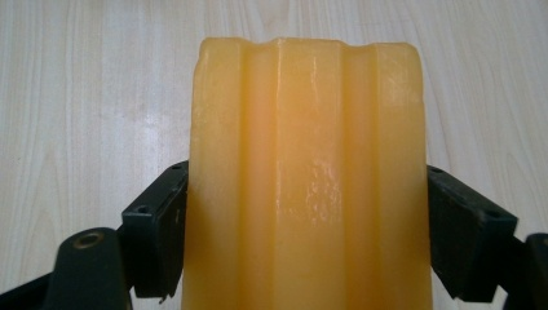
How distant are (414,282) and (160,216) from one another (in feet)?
0.222

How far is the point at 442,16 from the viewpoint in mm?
248

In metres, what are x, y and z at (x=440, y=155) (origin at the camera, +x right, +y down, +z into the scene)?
(0.133, 0.001, 0.223)

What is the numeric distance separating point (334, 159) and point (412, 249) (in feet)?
0.107

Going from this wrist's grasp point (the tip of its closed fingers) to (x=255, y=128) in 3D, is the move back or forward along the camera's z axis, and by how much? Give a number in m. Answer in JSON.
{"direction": "back", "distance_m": 0.033}

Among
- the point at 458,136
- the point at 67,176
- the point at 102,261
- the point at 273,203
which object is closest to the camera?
the point at 102,261

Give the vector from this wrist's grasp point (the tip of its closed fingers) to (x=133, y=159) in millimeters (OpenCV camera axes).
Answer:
(-113, -3, 97)

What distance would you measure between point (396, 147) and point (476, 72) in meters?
0.223

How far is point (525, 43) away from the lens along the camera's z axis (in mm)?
247

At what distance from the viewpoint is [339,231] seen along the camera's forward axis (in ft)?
0.246

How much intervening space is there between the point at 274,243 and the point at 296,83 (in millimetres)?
44

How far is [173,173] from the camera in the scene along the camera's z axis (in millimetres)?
84

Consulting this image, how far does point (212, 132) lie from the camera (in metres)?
0.079

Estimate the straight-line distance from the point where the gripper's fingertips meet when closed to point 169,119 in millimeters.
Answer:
141

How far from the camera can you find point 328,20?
241 mm

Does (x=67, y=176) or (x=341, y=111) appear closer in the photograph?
(x=341, y=111)

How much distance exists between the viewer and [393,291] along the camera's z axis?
0.244 feet

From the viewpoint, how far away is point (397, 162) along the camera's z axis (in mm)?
78

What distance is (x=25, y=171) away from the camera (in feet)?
0.665

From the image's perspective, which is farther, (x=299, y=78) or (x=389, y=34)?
(x=389, y=34)

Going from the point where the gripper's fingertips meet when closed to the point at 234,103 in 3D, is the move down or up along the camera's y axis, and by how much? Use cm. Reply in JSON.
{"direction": "up", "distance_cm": 2.1}

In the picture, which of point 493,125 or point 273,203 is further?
point 493,125

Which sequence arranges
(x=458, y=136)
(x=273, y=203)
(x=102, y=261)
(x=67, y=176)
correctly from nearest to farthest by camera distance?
1. (x=102, y=261)
2. (x=273, y=203)
3. (x=67, y=176)
4. (x=458, y=136)

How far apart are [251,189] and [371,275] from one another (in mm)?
40

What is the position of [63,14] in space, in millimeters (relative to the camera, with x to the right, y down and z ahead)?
(-172, -115, 229)

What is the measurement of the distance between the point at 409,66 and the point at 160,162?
18.1cm

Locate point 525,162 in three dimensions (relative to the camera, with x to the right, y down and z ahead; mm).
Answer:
(204, 6, 226)
